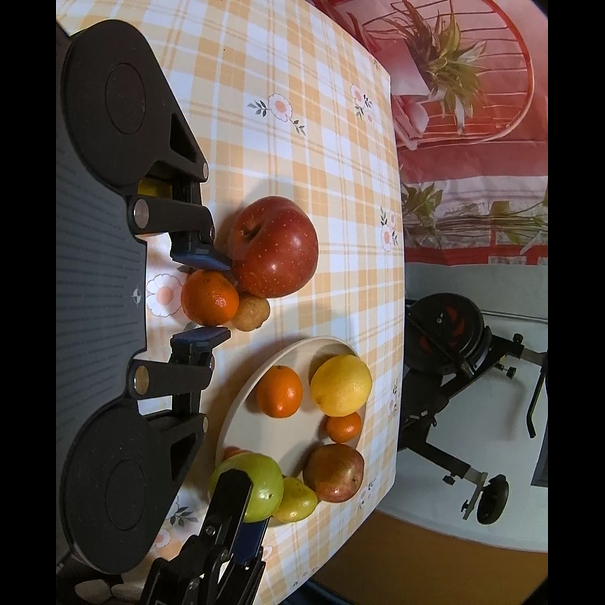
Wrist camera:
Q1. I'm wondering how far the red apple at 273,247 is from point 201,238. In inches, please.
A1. about 2.3 in

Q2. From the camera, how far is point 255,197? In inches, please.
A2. about 8.2 in

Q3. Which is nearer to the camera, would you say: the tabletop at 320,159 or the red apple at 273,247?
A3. the red apple

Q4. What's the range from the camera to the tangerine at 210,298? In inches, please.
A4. about 5.8 in

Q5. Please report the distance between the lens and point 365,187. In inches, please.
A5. about 12.9 in

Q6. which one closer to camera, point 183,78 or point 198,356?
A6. point 198,356

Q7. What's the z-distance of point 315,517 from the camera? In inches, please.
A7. about 11.5 in

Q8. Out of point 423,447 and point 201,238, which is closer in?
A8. point 201,238

